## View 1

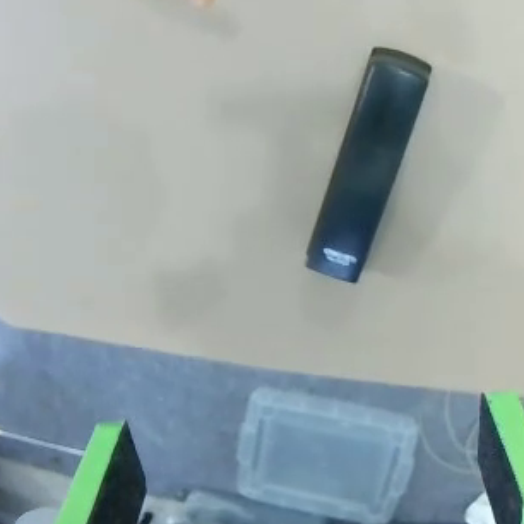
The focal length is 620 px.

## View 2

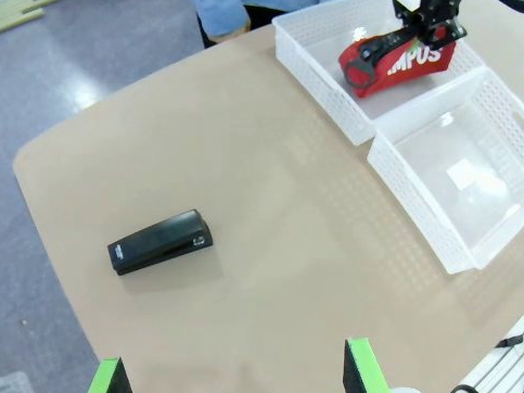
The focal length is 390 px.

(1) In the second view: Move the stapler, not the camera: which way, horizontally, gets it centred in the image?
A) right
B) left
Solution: A) right
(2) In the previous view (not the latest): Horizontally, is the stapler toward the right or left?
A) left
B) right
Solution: B) right
